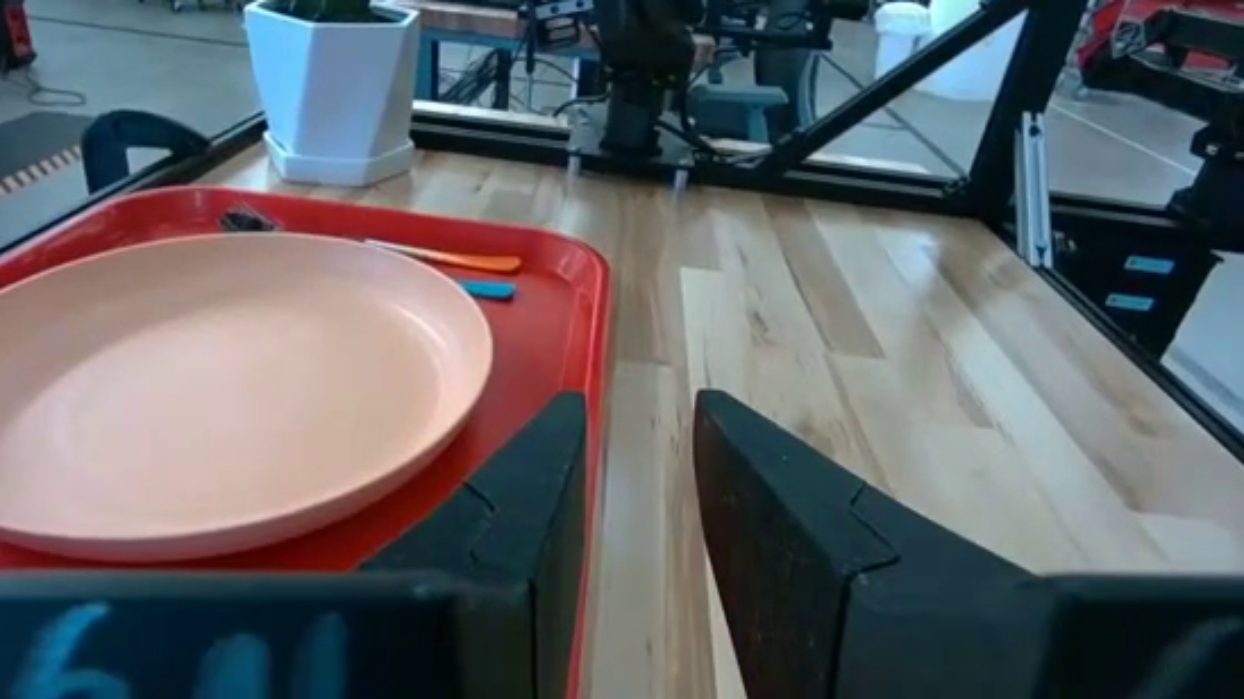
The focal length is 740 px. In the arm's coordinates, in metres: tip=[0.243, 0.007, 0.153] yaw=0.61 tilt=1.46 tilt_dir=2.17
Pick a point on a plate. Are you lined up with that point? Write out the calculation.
Plate: pixel (205, 386)
Spot straight below the gripper: below the picture
Gap right in the picture ≈ -0.187 m
Gap up in the picture ≈ 0.218 m
Picture right, in the arm's axes = (cos(yaw), sin(yaw)) = (cos(0.61), sin(0.61)) = (0.820, 0.573)
Picture up, in the arm's axes = (-sin(yaw), cos(yaw)) = (-0.573, 0.820)
Move = gap right · picture right + gap up · picture up = -0.187 · (0.820, 0.573) + 0.218 · (-0.573, 0.820) = (-0.278, 0.072) m
New position = tip + move = (0.243, 0.007) + (-0.278, 0.072) = (-0.035, 0.079) m
Distance to move = √((-0.278)² + 0.072²) = 0.287 m
Lined up (within 0.02 m)? 0.287 ≥ 0.02, so no
